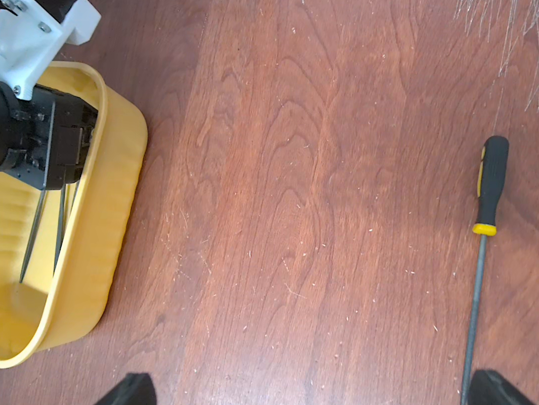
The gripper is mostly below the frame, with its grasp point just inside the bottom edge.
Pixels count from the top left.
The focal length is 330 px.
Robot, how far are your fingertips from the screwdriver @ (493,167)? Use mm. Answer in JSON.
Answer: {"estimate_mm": 182}
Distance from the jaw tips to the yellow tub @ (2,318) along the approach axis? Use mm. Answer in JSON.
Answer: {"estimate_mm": 182}
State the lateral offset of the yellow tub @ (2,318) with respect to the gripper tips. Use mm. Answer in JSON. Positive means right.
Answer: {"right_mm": -308}
